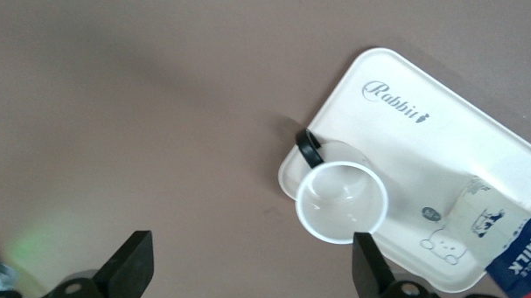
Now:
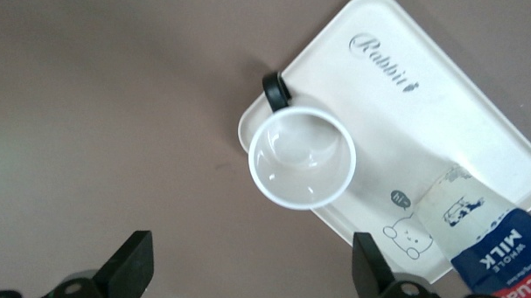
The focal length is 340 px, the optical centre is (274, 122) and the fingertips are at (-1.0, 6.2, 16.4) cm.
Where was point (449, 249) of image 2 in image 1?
[481, 258]
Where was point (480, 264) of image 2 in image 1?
[509, 270]
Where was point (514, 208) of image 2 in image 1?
out of view
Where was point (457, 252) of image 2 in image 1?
[489, 261]
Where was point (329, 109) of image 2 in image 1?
[355, 149]
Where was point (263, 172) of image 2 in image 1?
[309, 214]
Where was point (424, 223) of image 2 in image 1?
[456, 233]
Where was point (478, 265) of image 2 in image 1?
[508, 271]
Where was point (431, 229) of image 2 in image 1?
[463, 239]
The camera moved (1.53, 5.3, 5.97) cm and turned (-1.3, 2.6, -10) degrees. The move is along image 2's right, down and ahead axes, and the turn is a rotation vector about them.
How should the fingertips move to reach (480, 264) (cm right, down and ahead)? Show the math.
In image 1: (509, 270)
Lens distortion: small
With the camera's turn undone = (509, 270) rotated by (1.3, -2.6, 10) degrees = (458, 293)
Shift in y = 293 − 264 = 29 px
Pixels from centre = 293 − 122 = 171 px
Depth = (focal length × move down − pixels from centre × move ahead) / shift = (340 × 5.3 − 171 × 5.97) / 29 = (1802 − 1020.87) / 29 = 781.13 / 29 = 26.9 cm
Right of the camera ≈ 16.5 cm
Down from the camera ≈ 11.4 cm
From the fingertips = (right, down, depth) − fingertips = (16.5, 11.4, 26.9) − (-1.0, 6.2, 16.4) = (17.5, 5.2, 10.5) cm
Is that point where the fingertips would close? no
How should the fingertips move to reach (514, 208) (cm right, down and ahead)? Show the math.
In image 1: out of view, so can't triangulate
Estimated depth ≈ 27.6 cm
Right of the camera ≈ 19.8 cm
Down from the camera ≈ 7.1 cm
From the fingertips = (right, down, depth) − fingertips = (19.8, 7.1, 27.6) − (-1.0, 6.2, 16.4) = (20.8, 0.9, 11.2) cm
Is that point where the fingertips would close? no
